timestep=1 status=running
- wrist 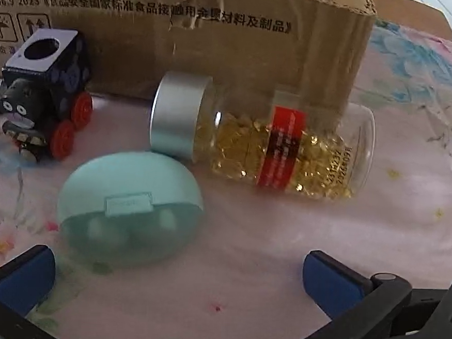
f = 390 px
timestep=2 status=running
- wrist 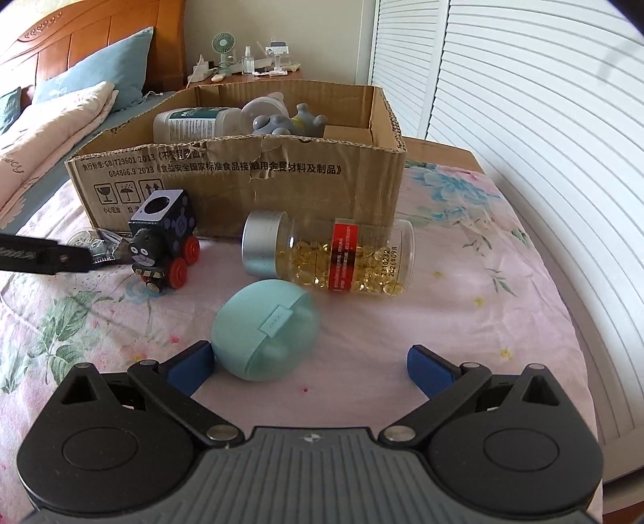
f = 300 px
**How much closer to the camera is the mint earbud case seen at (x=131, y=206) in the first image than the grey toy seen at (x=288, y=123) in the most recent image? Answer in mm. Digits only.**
90

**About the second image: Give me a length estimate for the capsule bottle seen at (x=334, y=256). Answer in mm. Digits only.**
92

